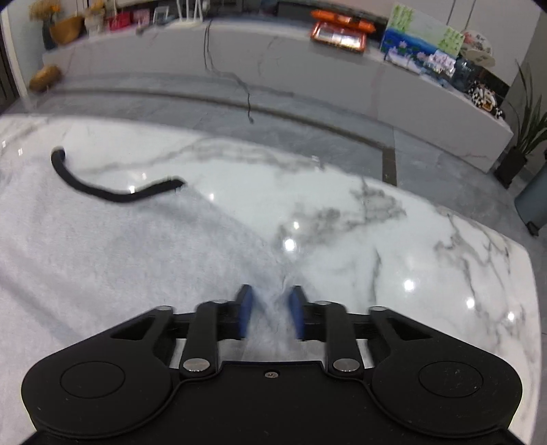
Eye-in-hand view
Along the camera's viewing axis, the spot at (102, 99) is 100.7 cm out.
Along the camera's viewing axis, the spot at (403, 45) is 83.3 cm out.
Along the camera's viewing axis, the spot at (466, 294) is 17.5 cm out.
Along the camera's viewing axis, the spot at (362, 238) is 19.8 cm out.
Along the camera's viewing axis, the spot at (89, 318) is 12.5 cm out.
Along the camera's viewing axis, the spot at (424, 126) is 95.0 cm out.
